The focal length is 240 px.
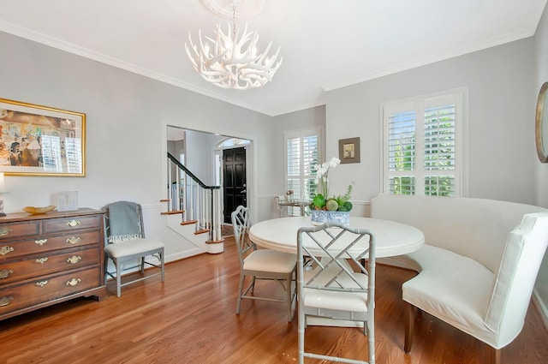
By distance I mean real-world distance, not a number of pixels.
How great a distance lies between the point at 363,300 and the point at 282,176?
3962 mm

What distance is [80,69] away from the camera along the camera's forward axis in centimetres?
269

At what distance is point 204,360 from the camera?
156 cm

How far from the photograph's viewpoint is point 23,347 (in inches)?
67.1

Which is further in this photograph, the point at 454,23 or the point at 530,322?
the point at 454,23

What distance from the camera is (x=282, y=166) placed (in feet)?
17.3

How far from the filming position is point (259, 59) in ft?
6.42

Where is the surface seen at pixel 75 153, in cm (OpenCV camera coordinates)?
(-217, -31, 265)

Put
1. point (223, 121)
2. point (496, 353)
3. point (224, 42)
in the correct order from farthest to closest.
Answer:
point (223, 121)
point (224, 42)
point (496, 353)

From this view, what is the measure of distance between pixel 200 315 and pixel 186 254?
172 cm

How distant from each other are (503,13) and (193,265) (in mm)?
4373

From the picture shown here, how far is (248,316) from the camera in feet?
6.82

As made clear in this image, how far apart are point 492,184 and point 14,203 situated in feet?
16.1

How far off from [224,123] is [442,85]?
3231mm

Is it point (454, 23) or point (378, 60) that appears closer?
point (454, 23)

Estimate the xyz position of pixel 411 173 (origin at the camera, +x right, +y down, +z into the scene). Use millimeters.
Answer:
(1800, -112, 3162)

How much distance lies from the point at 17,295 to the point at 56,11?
7.88 ft

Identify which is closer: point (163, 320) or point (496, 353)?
point (496, 353)

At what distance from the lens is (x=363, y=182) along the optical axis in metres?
3.57

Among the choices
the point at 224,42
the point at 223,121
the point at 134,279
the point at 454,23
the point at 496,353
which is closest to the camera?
the point at 496,353

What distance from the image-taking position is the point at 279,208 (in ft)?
16.9

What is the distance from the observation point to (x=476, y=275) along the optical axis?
1.72 metres

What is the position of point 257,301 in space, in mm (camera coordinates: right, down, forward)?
(-164, 1172, 2377)
